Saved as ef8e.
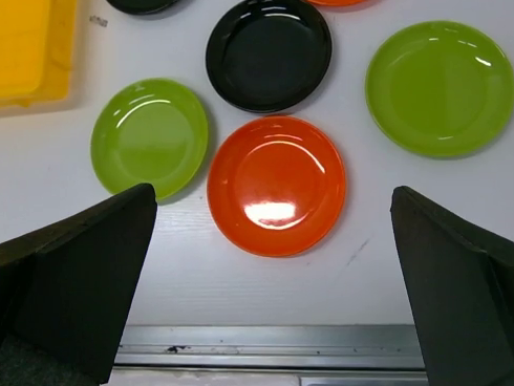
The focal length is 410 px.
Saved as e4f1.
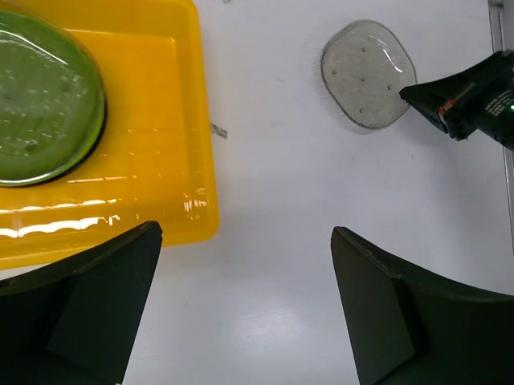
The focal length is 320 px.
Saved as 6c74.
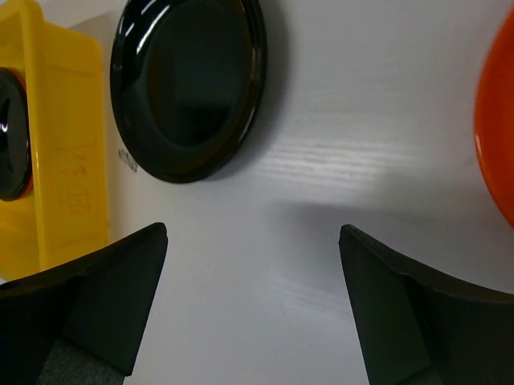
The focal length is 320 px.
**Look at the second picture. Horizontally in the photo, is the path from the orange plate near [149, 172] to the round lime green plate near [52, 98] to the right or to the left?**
Left.

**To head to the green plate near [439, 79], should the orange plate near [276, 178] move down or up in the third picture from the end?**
Up.

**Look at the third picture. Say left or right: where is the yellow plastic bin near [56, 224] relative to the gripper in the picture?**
Left.

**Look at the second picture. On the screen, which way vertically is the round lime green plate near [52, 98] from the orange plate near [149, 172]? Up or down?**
Up.

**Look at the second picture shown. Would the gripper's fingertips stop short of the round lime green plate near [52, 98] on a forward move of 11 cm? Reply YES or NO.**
YES.

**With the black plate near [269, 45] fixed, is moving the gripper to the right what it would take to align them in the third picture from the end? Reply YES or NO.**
NO.

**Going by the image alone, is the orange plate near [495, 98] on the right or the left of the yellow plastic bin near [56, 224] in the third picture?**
Right.

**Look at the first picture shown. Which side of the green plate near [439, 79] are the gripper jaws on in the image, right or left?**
Left.

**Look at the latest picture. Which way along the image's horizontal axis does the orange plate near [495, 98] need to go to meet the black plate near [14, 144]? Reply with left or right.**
Left.

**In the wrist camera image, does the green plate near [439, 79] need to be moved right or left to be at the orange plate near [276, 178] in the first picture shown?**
Left.

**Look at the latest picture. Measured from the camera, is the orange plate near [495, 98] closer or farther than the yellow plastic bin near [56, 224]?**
Closer.

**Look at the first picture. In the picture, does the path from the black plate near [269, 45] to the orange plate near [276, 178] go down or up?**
Down.

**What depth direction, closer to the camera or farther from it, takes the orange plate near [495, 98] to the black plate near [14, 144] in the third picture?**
Farther.

